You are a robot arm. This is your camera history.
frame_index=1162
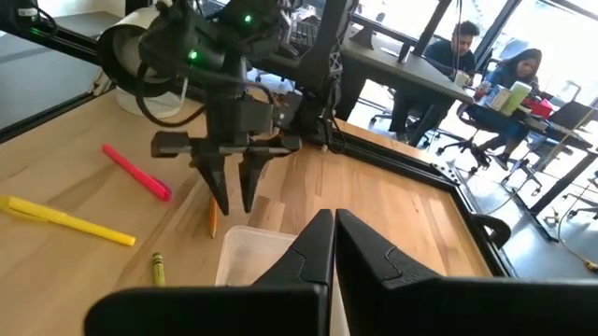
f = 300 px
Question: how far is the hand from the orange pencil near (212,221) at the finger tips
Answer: 30.4 cm.

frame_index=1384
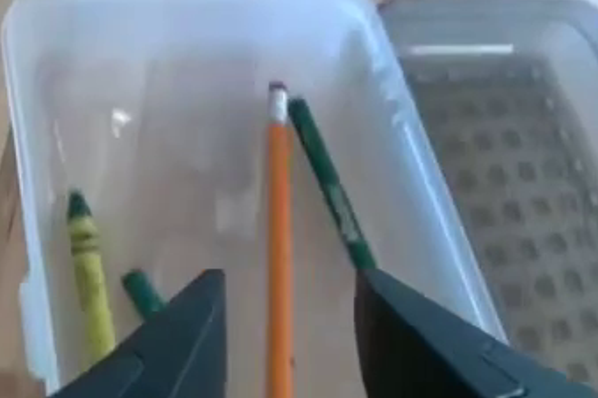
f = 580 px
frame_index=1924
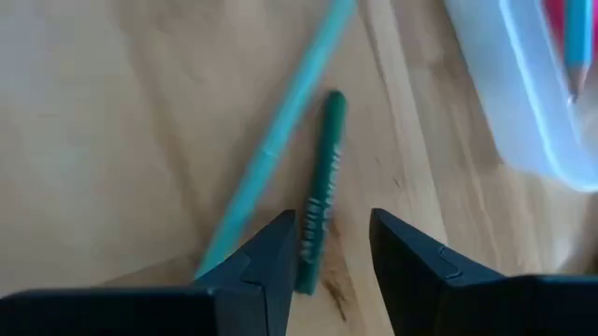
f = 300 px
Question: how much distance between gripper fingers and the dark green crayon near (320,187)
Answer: 1.3 cm.

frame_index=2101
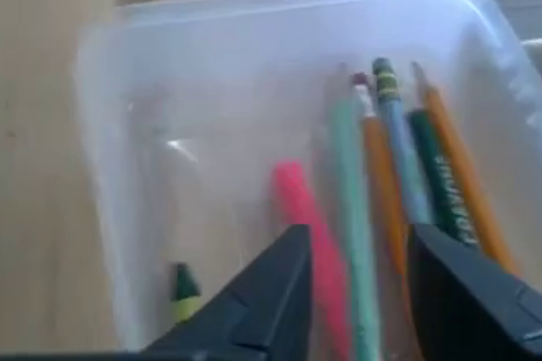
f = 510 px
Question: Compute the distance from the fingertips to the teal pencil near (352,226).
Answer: 4.8 cm.

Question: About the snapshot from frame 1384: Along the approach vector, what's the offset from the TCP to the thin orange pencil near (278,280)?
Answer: 7.7 cm.

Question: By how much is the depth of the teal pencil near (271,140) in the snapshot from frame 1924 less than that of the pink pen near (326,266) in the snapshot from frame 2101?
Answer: 4.1 cm.

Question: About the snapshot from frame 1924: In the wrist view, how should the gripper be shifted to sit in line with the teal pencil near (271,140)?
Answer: Left: 2.2 cm and up: 2.7 cm.

